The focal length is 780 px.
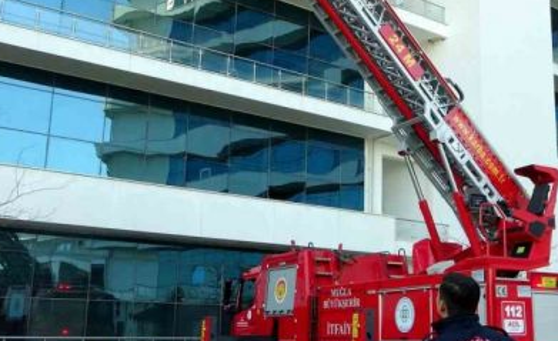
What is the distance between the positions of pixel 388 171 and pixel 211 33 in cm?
973

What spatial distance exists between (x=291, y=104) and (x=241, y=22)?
3.33 metres

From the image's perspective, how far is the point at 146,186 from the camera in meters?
22.9

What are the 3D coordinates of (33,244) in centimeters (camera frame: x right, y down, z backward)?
(-656, 198, -2202)

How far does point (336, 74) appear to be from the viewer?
2761 centimetres

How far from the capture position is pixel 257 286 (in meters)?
17.5

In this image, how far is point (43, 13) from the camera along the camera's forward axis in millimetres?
21958

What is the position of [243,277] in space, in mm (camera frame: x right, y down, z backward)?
(-799, 2454, -18277)

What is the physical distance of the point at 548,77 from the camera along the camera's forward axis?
96.2 ft

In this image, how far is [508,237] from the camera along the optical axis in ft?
43.1

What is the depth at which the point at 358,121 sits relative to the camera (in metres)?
26.8

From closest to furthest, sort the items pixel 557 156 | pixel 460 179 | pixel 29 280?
pixel 460 179 < pixel 29 280 < pixel 557 156

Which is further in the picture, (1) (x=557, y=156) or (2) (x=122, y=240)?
(1) (x=557, y=156)

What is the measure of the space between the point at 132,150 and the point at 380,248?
8.93 m

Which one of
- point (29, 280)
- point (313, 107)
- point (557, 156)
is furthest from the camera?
point (557, 156)

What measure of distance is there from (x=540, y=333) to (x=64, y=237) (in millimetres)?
14442

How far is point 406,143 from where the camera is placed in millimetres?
14342

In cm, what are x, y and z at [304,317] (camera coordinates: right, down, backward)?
(52, 288, -1548)

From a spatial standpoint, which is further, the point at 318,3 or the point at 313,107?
the point at 313,107

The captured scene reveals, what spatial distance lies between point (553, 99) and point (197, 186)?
47.0 feet

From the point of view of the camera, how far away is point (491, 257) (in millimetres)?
11806

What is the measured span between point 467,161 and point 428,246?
1.75 m

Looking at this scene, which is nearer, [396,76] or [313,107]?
[396,76]
